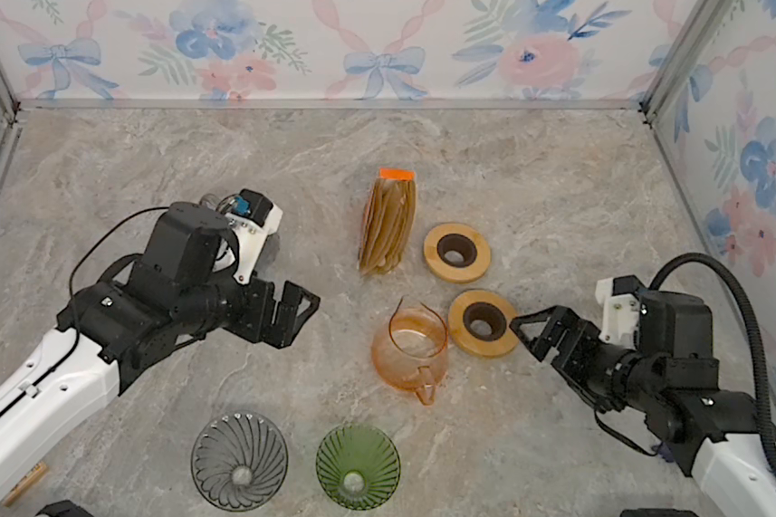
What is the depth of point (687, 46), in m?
1.160
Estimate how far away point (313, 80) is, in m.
1.253
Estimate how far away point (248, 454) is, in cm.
81.9
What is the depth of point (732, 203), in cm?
107.2
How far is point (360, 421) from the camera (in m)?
0.881
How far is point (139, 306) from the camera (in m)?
0.574
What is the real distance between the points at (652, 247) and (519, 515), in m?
0.486
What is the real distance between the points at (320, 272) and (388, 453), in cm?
30.5
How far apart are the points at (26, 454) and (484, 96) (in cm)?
104.2
